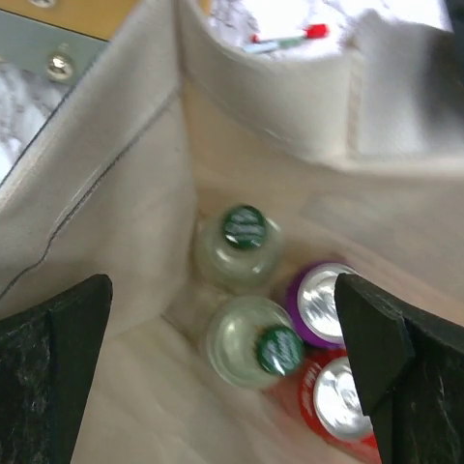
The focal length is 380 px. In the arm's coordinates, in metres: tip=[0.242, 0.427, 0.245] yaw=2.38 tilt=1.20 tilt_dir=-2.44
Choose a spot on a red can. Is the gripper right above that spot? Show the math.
Red can: at (340, 396)
Going straight down, the gripper lands at: (170, 321)
Error right in the image ≈ 0.110 m
Error up in the image ≈ -0.058 m
Image right, in the arm's axes = (cos(yaw), sin(yaw)) = (cos(2.38), sin(2.38)) = (-0.724, 0.690)
Image up, in the arm's axes = (-sin(yaw), cos(yaw)) = (-0.690, -0.724)
Move = error right * image right + error up * image up = 0.110 * (-0.724, 0.690) + (-0.058) * (-0.690, -0.724) = (-0.040, 0.118) m
New position = tip + move = (0.242, 0.427) + (-0.040, 0.118) = (0.202, 0.545) m
Distance to move = sqrt((-0.040)^2 + 0.118^2) = 0.125 m
Lined up (within 0.02 m)? 0.125 >= 0.02, so no
